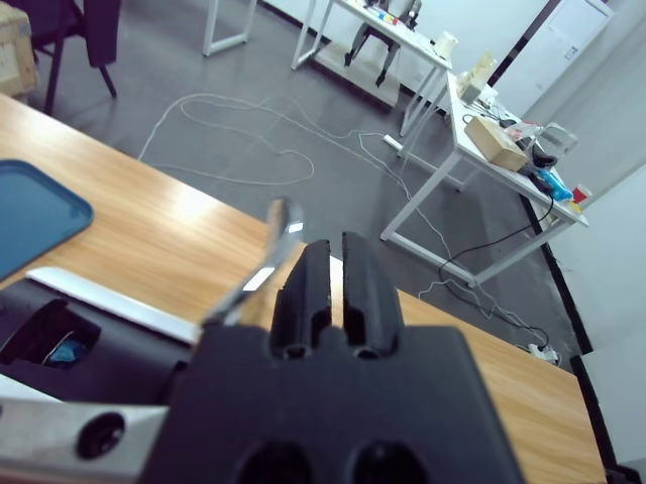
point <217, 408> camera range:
2 inches
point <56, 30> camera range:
48 inches
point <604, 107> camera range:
115 inches
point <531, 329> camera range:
80 inches
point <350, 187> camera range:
84 inches
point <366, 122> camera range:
115 inches
